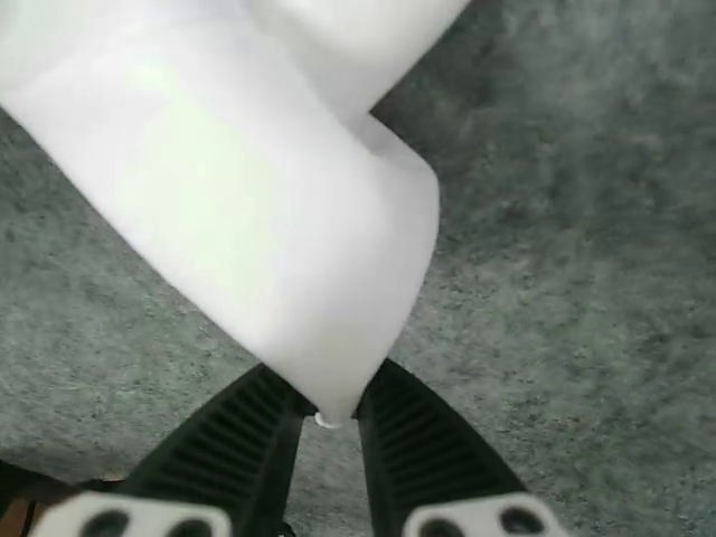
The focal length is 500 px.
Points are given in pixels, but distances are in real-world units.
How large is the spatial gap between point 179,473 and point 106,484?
21.8 cm

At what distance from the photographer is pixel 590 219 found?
149 millimetres

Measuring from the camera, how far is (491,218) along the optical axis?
0.498 ft

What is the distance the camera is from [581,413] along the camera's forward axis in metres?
0.20

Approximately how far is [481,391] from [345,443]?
6.8 centimetres

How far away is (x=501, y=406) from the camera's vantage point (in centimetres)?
20.0

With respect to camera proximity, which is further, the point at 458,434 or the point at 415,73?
the point at 415,73

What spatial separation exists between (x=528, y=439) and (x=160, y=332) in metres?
0.15

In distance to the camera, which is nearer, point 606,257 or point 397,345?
point 606,257

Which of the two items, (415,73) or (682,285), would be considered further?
(682,285)

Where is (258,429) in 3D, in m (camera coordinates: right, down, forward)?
(-0.021, 0.031, 0.098)

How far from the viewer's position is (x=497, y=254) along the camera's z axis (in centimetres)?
15.9

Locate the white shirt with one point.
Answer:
[246, 201]

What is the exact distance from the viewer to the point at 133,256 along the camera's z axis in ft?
0.57

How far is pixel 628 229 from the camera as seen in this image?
150mm

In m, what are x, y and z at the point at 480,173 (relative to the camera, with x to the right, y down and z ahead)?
(0.032, -0.027, 0.144)

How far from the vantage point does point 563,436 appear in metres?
0.21

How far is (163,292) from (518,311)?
12.5 centimetres
